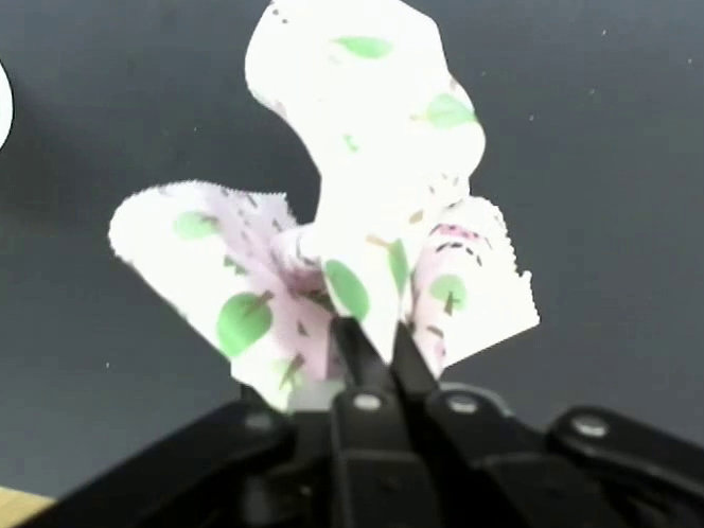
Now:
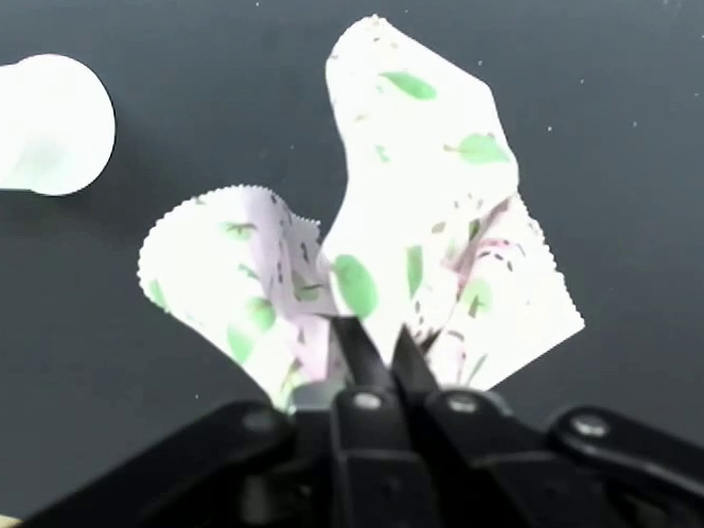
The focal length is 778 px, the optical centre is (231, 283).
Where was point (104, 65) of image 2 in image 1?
out of view
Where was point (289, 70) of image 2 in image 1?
[193, 47]
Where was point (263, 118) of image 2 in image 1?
[165, 97]
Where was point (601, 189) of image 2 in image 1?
[497, 179]
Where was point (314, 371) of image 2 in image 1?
moved
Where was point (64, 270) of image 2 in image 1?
out of view
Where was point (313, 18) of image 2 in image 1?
out of view
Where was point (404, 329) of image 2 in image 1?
moved
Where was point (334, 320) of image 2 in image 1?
moved
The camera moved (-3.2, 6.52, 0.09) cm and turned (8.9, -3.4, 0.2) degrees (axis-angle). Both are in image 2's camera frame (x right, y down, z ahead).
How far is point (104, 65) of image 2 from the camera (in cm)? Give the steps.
In image 1: out of view, so can't triangulate
Depth by eye ≈ 50.0 cm
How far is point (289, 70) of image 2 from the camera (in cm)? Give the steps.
In image 1: (193, 47)
Lens distortion: small
Without the rotation = (193, 47) rotated by (-8.9, 3.4, -0.2) degrees = (239, 174)
Shift in y = 174 - 70 = 104 px
Pixels from centre = 174 - 283 = -109 px
Depth = (focal length · move down - pixels from centre · move ahead) / shift = (778 · 6.52 - (-109) · 0.09) / 104 = (5072.56 - (-9.81)) / 104 = 5082.37 / 104 = 48.9 cm
